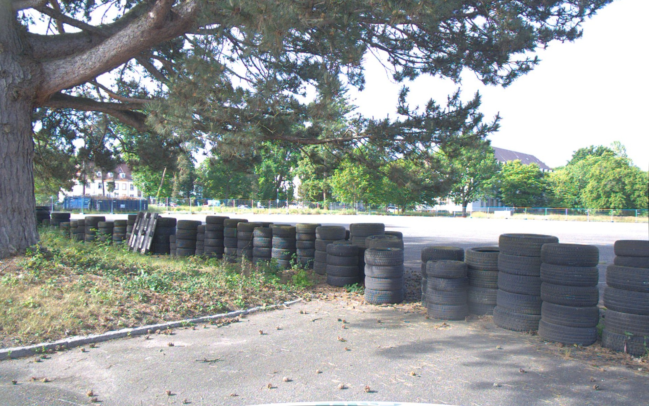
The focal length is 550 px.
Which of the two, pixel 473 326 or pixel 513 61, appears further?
pixel 513 61

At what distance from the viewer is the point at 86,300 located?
6793 millimetres

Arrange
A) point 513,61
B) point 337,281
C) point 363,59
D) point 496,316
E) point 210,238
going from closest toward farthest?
point 363,59 < point 496,316 < point 513,61 < point 337,281 < point 210,238

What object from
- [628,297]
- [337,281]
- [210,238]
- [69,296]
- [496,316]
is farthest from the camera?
[210,238]

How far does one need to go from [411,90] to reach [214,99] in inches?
180

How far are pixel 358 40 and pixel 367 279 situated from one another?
6.64m

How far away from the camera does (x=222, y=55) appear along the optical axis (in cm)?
557

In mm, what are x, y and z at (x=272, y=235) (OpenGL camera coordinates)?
(-1364, -810, -12904)

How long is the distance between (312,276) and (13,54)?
641 centimetres

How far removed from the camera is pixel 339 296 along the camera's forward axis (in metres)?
9.18

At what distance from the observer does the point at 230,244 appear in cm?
1383

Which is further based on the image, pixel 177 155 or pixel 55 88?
pixel 177 155

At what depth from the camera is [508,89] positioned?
9509 millimetres

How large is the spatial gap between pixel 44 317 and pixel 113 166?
10.9 metres

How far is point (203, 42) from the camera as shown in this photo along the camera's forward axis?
554 cm

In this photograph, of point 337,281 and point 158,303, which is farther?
point 337,281

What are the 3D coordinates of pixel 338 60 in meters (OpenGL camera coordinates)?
(0.07, 1.12, -4.61)

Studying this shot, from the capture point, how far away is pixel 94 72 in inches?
343

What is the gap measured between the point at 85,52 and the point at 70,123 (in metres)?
6.83

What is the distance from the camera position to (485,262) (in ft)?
24.8

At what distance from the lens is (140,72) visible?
1400 centimetres

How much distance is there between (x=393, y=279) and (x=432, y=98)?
4425 millimetres

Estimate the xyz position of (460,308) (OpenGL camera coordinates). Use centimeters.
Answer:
(178, -140, -743)
